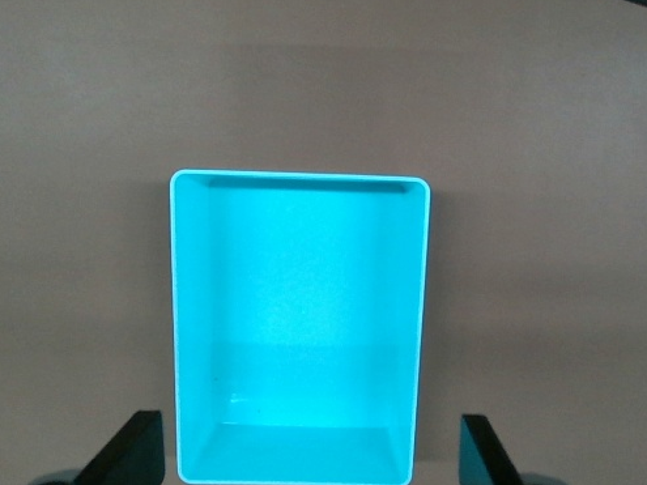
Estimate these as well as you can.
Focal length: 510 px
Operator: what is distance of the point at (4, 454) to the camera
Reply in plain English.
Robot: From the viewpoint of this photo, the point at (4, 454) is 63.0 cm away.
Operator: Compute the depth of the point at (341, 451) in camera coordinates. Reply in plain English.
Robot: The point at (341, 451) lies at roughly 55.2 cm from the camera.
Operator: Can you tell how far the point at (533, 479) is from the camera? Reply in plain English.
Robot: Looking through the camera, the point at (533, 479) is about 60.7 cm away.
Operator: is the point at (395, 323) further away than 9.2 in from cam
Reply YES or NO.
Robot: YES
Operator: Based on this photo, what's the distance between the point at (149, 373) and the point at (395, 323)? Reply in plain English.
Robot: The straight-line distance between the point at (149, 373) and the point at (395, 323) is 29.5 cm.
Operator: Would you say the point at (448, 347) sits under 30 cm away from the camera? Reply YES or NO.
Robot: NO
